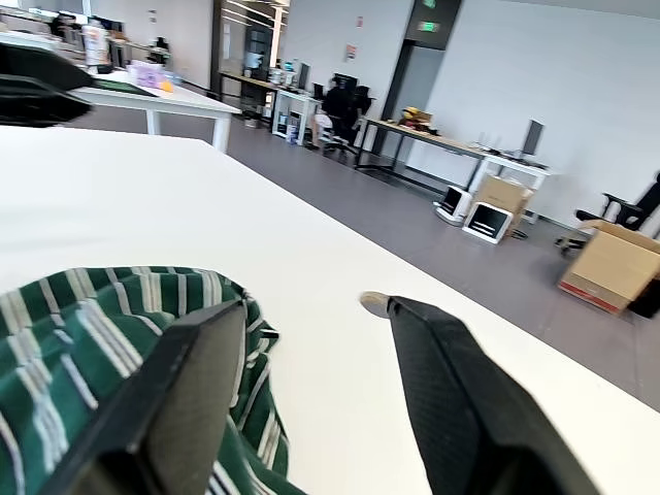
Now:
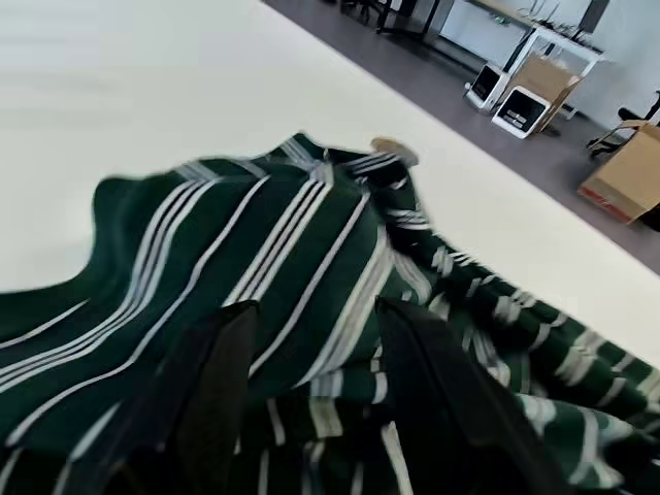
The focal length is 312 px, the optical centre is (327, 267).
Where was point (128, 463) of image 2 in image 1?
on the gripper
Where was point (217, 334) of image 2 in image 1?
on the gripper
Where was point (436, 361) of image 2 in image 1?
on the gripper
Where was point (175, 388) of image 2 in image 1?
on the gripper
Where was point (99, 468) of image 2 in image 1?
on the gripper
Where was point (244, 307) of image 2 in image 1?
on the gripper
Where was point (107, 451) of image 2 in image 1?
on the gripper
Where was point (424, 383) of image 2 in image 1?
on the gripper
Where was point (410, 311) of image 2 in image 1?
on the gripper
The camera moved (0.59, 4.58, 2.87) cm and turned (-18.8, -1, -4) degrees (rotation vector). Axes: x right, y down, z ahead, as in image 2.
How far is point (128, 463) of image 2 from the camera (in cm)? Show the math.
Match in image 1: it moves with the camera, so can't triangulate
Estimated depth: about 4.9 cm
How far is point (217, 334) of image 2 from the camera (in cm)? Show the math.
Match in image 1: it moves with the camera, so can't triangulate
Estimated depth: about 7.5 cm
